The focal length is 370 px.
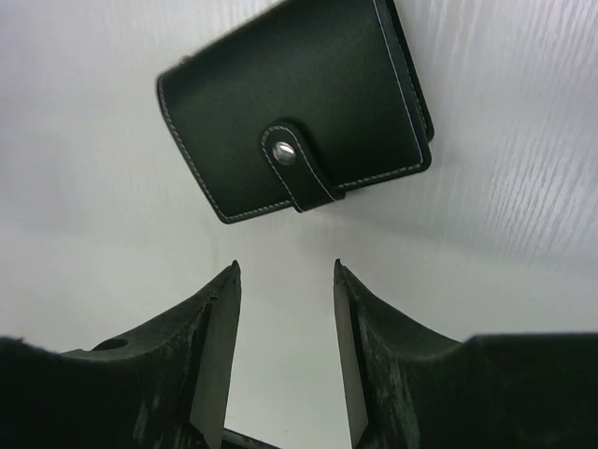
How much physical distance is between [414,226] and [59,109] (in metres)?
0.210

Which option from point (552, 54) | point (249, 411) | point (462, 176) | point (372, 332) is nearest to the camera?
point (372, 332)

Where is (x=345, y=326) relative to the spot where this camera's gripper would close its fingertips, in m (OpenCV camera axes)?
(0.019, 0.011, -0.037)

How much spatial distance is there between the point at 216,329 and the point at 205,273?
0.126 metres

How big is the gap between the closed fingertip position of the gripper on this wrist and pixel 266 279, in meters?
0.065

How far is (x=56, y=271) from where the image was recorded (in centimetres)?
27.9

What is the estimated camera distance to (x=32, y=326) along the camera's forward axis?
32.7 cm

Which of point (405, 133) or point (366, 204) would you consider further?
point (366, 204)

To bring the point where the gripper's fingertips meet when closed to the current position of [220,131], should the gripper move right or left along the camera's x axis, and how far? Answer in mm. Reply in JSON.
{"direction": "left", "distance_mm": 29}

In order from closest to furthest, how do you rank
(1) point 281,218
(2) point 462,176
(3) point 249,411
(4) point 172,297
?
1. (2) point 462,176
2. (1) point 281,218
3. (4) point 172,297
4. (3) point 249,411

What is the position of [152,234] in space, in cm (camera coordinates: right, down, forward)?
(-9.3, 0.5, 22.8)

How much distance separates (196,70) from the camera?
15.2cm

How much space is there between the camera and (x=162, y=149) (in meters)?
0.199

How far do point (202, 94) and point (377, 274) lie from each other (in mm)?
118

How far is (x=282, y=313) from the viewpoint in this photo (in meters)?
0.219

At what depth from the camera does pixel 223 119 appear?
0.511ft

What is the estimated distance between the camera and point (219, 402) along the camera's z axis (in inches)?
4.29

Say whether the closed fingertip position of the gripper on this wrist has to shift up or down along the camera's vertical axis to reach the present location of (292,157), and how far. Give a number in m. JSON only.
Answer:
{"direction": "up", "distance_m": 0.048}

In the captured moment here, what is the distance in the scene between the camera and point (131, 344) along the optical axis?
7.4cm

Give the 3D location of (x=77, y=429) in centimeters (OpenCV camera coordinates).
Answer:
(-2.9, 2.7, 4.8)

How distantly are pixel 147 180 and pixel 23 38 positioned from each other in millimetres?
100

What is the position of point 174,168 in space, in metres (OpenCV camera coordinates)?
(-0.070, -0.032, 0.202)

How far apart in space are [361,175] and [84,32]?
0.160 m

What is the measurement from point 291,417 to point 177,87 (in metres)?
0.224

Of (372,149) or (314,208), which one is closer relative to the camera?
(372,149)

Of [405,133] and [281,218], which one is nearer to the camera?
[405,133]

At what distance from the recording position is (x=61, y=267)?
0.274 meters
